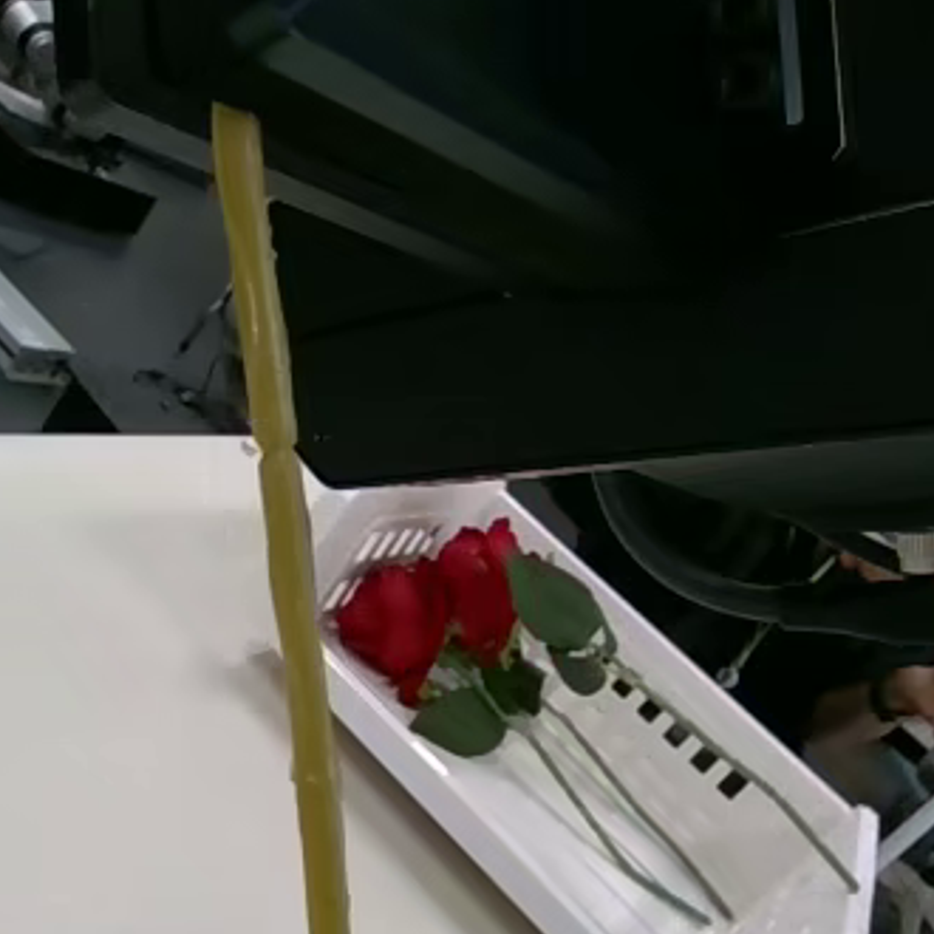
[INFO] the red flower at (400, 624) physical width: 0.07 m.
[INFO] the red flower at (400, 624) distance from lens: 0.69 m.
